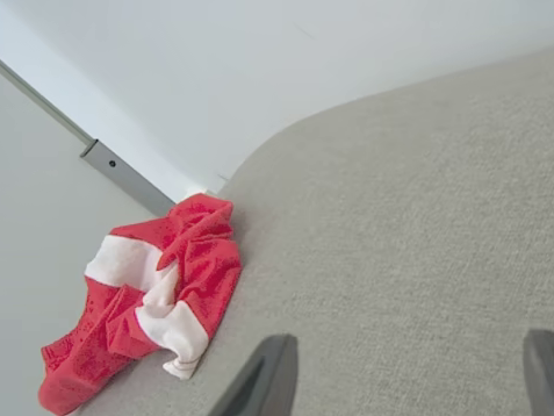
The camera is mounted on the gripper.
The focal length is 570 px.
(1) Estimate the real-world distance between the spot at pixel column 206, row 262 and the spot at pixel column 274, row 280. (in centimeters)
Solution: About 6.6 centimetres
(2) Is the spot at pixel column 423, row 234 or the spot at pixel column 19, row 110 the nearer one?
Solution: The spot at pixel column 423, row 234
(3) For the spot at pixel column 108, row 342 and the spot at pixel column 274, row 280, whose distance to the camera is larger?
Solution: The spot at pixel column 108, row 342
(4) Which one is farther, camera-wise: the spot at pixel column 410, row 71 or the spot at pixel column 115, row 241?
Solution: The spot at pixel column 410, row 71
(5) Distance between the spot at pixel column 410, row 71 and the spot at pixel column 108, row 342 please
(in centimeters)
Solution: About 44.1 centimetres
